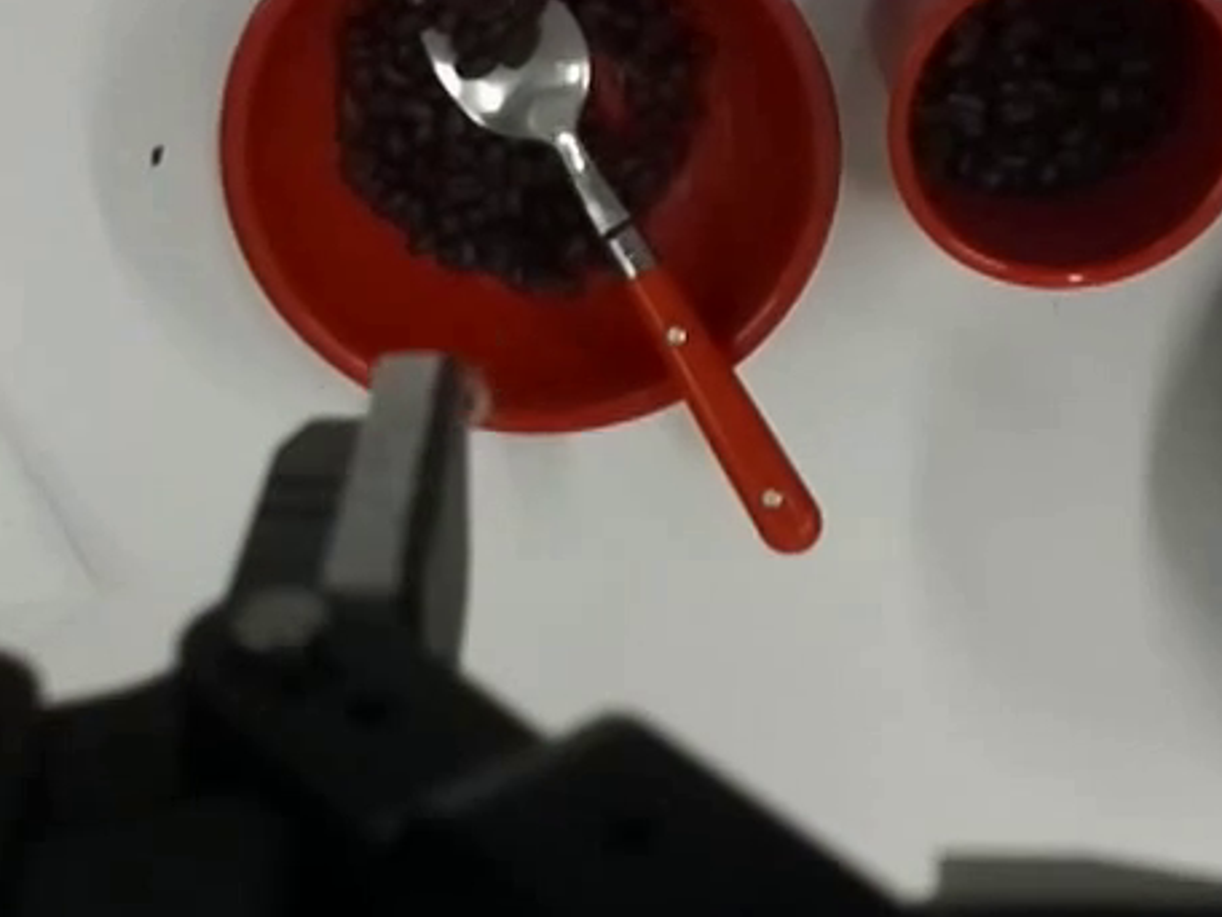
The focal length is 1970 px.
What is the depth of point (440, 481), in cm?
13.5
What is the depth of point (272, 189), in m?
0.532
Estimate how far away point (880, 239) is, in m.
0.579
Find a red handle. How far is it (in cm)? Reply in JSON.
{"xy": [716, 395], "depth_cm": 52.2}
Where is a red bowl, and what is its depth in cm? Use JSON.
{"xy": [759, 277], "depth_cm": 53.6}
